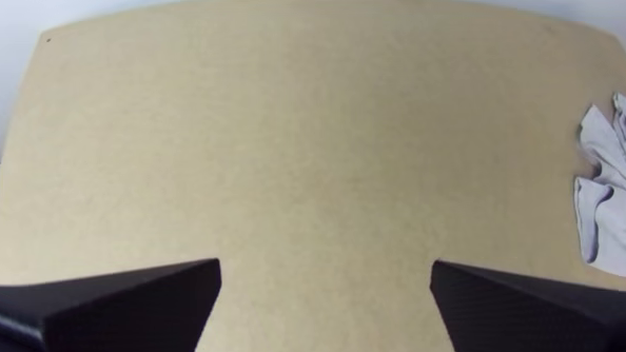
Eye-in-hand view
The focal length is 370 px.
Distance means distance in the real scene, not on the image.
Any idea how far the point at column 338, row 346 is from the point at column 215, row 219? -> About 16.5 cm
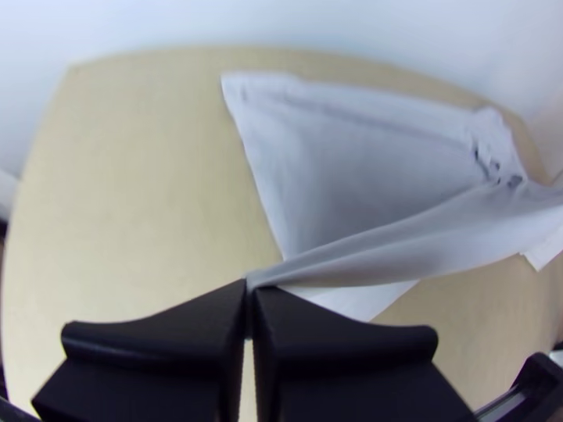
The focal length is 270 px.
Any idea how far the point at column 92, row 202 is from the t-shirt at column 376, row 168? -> About 33.5 cm
